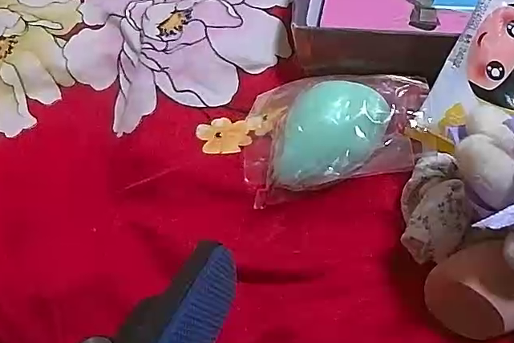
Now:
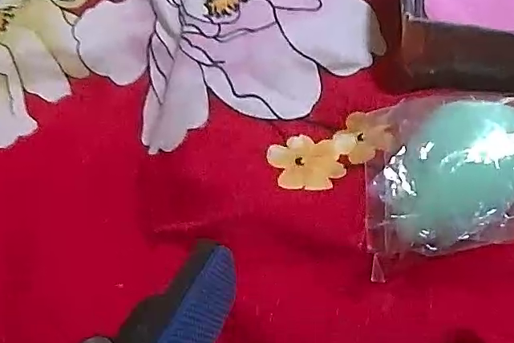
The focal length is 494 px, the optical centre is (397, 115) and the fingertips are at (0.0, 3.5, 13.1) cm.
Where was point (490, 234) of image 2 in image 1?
[345, 179]
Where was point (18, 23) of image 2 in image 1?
[21, 47]
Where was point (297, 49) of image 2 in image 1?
[220, 56]
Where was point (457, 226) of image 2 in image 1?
[317, 173]
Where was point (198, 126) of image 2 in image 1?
[149, 114]
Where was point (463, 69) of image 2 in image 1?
[346, 63]
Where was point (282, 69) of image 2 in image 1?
[210, 71]
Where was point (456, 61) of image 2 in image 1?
[340, 57]
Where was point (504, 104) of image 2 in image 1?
[356, 83]
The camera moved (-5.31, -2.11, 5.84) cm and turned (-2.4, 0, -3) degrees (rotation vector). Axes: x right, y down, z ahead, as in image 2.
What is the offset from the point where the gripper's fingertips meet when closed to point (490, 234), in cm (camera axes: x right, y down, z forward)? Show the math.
Match in image 1: (345, 179)
Lens distortion: small
Corrected for the turn = (345, 179) rotated by (2.4, 0, 3) degrees = (343, 155)
Shift in x = 343 - 490 = -147 px
Pixels from centre = 343 - 397 = -54 px
Depth = (focal length · move right - pixels from centre · move ahead) / shift = (494 · (-5.31) - (-54) · 5.84) / (-147) = (-2623.14 - (-315.36)) / (-147) = -2307.78 / (-147) = 15.7 cm
Right of the camera ≈ 3.0 cm
Down from the camera ≈ 3.9 cm
From the fingertips = (right, down, depth) - fingertips = (3.0, 3.9, 15.7) - (0.0, 3.5, 13.1) = (3.0, 0.4, 2.6) cm
Would the fingertips close on that exact spot? no
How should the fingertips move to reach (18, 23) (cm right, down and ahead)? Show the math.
Match in image 1: (21, 47)
Lens distortion: too large to triangulate
Estimated depth ≈ 18.6 cm
Right of the camera ≈ -18.5 cm
Down from the camera ≈ -4.5 cm
From the fingertips = (right, down, depth) - fingertips = (-18.5, -4.5, 18.6) - (0.0, 3.5, 13.1) = (-18.5, -8.0, 5.5) cm
Would the fingertips close on that exact spot? no
